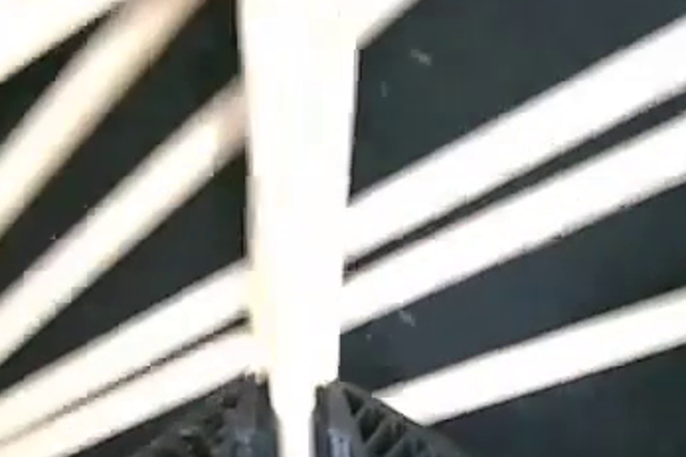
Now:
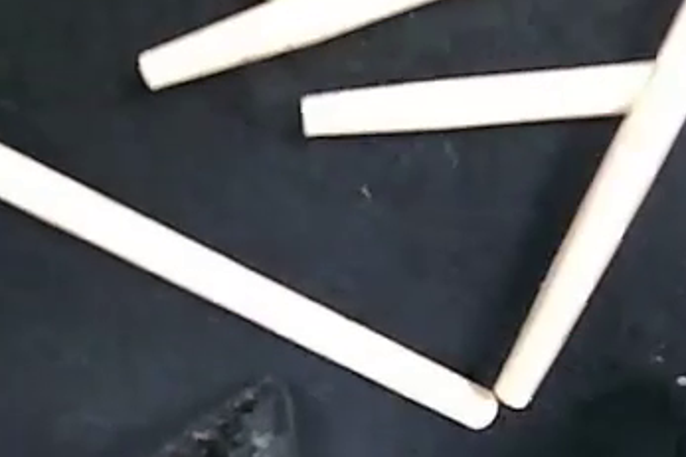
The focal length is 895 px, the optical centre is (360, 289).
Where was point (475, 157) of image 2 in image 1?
out of view
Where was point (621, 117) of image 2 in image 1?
out of view
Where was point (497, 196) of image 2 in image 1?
out of view
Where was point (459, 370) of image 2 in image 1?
out of view
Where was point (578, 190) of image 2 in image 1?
out of view
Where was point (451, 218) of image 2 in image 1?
out of view
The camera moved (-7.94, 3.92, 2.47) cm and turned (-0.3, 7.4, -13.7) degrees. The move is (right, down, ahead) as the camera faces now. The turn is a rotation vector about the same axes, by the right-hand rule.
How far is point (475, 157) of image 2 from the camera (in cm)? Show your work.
Match in image 1: out of view, so can't triangulate
Depth ≈ 11.4 cm
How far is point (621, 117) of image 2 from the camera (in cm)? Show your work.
Match in image 1: out of view, so can't triangulate
Depth ≈ 11.3 cm
